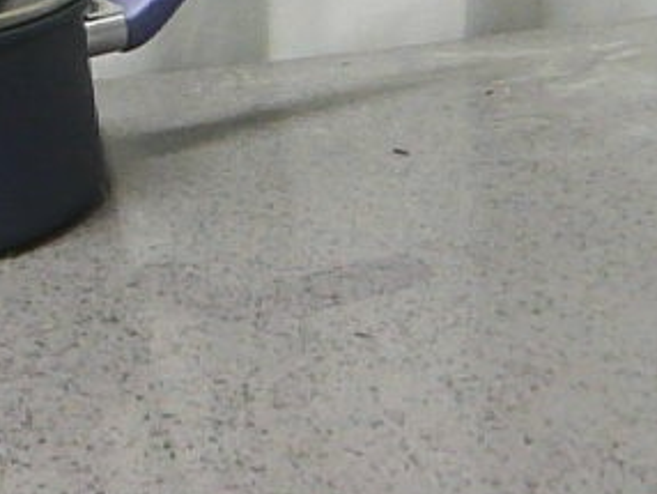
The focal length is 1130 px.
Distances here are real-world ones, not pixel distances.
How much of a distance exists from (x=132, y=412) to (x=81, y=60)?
0.185m

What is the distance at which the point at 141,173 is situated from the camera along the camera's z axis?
0.511 metres

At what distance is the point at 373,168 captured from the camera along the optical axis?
1.641 ft

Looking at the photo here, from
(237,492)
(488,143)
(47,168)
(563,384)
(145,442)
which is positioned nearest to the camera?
(237,492)

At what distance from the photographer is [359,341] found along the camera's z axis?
0.352 meters

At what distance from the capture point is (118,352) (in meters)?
0.352

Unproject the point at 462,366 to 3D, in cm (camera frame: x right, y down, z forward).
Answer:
(3.9, 3.5, 33.5)

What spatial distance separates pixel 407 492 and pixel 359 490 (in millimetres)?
12

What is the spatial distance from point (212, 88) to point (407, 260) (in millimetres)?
265

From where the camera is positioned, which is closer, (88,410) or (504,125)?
(88,410)

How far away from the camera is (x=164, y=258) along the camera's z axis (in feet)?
1.378

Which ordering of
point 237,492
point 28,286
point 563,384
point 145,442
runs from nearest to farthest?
1. point 237,492
2. point 145,442
3. point 563,384
4. point 28,286

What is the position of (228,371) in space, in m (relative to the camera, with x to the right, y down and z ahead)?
(-0.030, 0.037, 0.339)

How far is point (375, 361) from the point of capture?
340 mm

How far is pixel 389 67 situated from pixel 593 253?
276 mm

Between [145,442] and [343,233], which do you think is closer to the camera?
[145,442]

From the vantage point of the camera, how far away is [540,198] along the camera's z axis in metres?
0.455

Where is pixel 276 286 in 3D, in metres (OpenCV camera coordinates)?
(-0.018, 0.013, 0.392)

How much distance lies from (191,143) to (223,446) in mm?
271

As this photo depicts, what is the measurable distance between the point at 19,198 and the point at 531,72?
30.9cm

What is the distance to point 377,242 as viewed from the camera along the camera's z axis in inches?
16.70

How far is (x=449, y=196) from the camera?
1.519 ft
